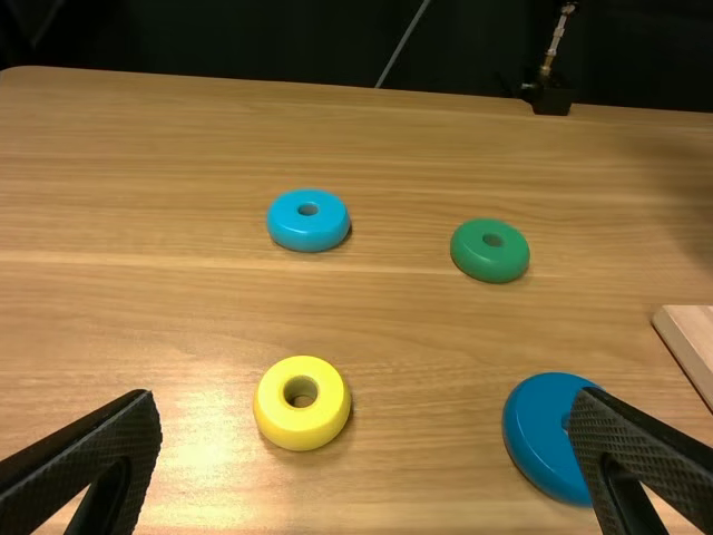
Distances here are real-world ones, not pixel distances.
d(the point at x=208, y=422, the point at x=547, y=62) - 58.3 cm
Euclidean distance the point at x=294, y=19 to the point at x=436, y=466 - 56.0 cm
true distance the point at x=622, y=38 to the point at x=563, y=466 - 70.2 cm
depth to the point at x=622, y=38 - 65.5 cm
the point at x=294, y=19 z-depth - 56.3 cm
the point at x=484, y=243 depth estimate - 31.6 cm
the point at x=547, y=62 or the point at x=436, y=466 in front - The point at x=436, y=466
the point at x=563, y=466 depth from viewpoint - 19.8 cm
